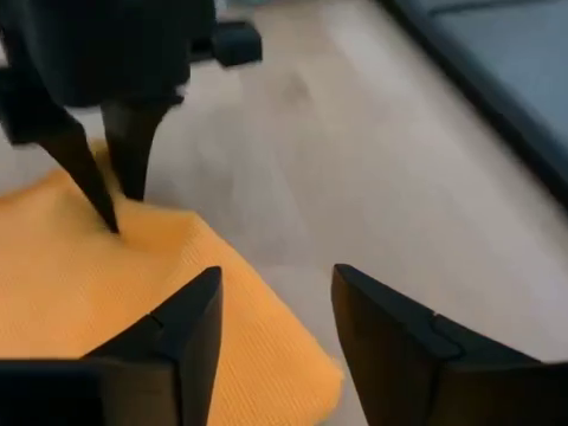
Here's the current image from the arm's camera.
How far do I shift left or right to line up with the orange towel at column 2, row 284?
Something like 0.136 metres left.

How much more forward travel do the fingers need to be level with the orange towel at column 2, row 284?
Approximately 0.079 metres.

